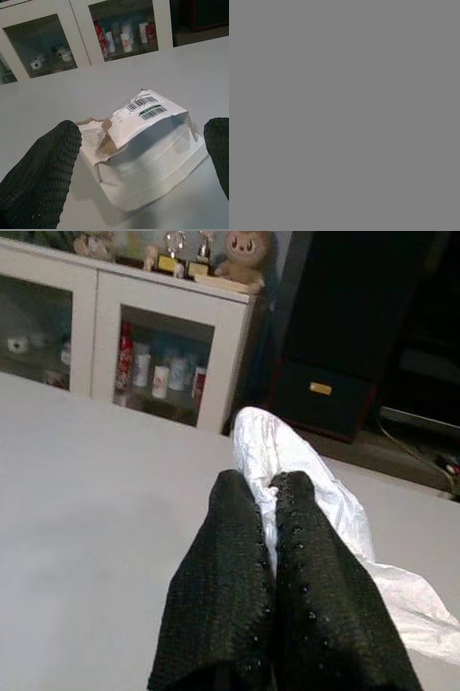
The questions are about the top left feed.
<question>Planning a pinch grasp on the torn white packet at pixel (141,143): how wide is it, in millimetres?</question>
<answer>103 millimetres</answer>
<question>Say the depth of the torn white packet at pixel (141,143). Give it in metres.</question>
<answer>0.174 metres</answer>
